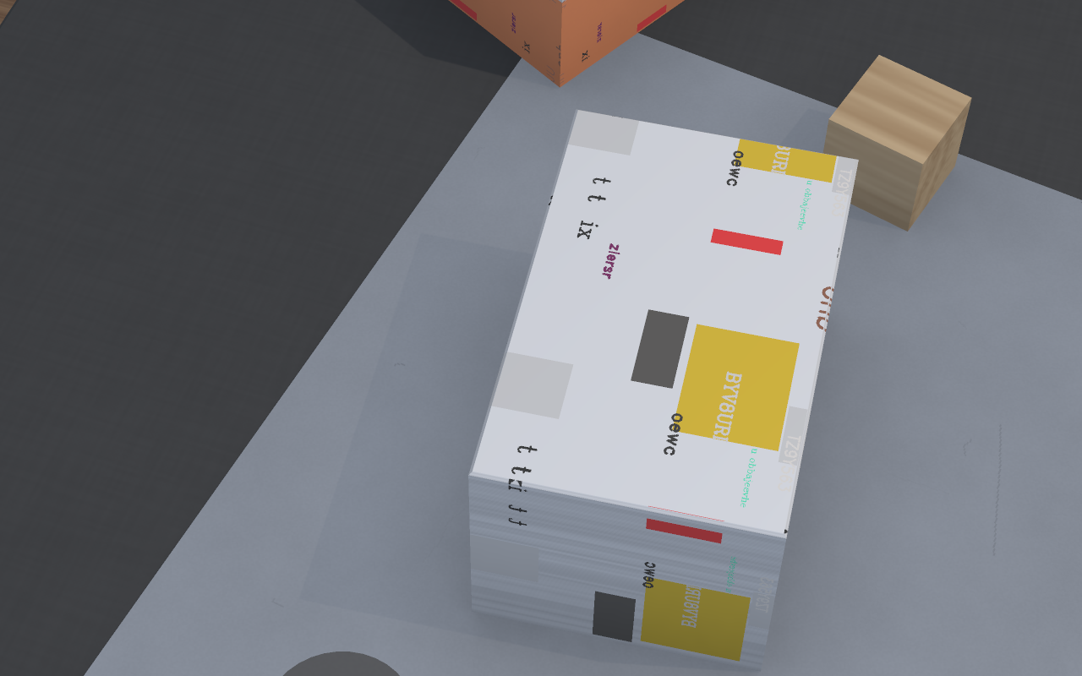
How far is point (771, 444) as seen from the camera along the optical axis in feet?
1.792

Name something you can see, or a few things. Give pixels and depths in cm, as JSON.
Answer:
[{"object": "box", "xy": [658, 389], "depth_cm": 55.5}]

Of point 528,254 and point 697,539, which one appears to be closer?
point 697,539

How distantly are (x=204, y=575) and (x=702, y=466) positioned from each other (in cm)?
14.5

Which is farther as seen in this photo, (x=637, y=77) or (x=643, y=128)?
(x=637, y=77)

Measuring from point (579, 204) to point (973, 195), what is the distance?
0.152m

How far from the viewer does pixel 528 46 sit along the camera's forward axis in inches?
27.72

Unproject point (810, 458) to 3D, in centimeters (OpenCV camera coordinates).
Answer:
(7.4, 3.3, 62.5)

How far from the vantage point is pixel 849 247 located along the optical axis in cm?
66.9

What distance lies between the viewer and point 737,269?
0.578 m

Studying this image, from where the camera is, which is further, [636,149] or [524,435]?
[636,149]

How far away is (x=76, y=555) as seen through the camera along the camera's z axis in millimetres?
605

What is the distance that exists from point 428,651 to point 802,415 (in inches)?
4.65

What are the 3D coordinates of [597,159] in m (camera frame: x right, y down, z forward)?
(0.015, -0.047, 0.599)

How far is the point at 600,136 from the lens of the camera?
0.604 m

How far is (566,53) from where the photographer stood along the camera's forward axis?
2.279ft

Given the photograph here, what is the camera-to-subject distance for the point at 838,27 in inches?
28.47

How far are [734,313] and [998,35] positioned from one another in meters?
0.202
